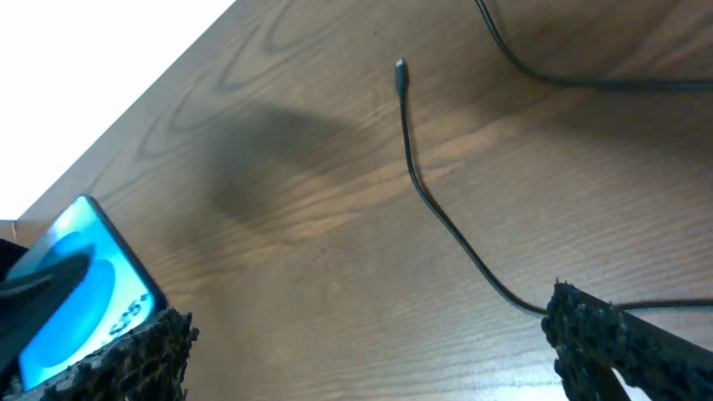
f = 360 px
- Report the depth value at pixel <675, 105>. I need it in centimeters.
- 23.5 centimeters
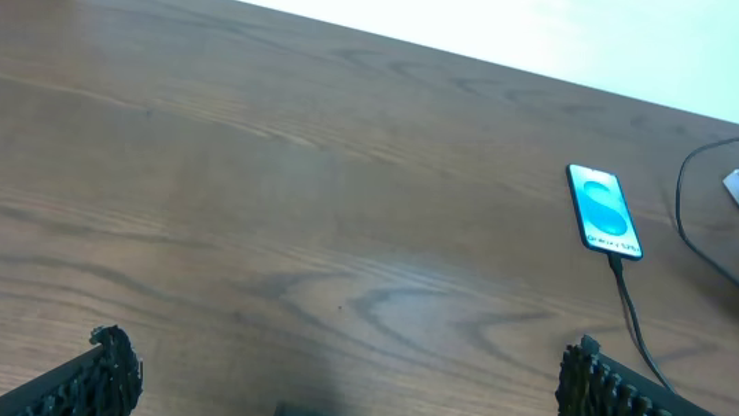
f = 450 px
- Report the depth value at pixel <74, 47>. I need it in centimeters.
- 59.6 centimeters
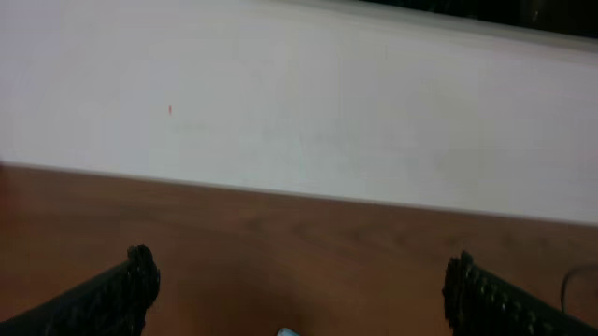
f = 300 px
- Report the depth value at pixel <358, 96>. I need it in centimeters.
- 54.8 centimeters
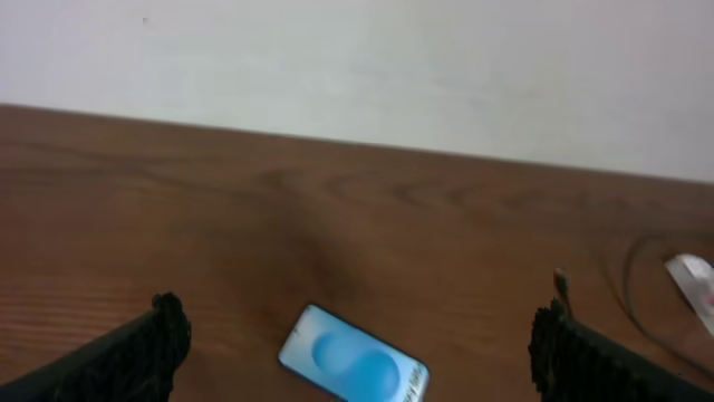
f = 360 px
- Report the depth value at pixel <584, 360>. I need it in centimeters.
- 7.9 centimeters
